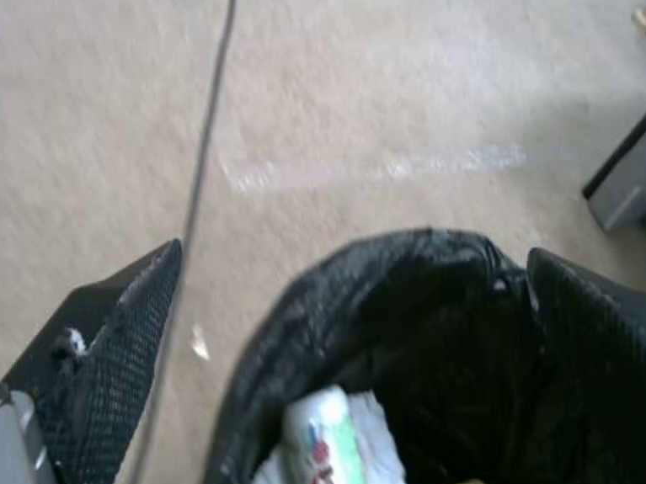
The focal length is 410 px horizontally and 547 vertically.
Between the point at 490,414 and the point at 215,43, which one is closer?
the point at 490,414

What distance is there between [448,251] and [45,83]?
538 mm

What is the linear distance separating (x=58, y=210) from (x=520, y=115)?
80.4 cm

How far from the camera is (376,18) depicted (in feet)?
2.73

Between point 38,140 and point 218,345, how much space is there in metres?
0.29

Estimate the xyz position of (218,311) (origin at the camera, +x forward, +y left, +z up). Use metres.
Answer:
(0.461, 0.119, -0.060)

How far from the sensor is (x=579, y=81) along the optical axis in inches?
38.36

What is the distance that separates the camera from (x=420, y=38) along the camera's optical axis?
0.85m

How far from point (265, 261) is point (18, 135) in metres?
0.32

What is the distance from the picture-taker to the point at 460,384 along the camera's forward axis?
1.002ft

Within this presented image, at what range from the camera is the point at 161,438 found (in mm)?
387

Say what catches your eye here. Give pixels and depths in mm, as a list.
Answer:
- bottle (328, 460): 259 mm

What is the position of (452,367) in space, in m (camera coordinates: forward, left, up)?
(0.302, -0.095, -0.069)

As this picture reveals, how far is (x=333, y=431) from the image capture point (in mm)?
264

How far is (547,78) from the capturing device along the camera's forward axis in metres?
0.94

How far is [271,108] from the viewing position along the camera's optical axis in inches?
24.83

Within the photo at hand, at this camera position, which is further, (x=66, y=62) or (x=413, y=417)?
(x=66, y=62)

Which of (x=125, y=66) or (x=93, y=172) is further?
(x=125, y=66)
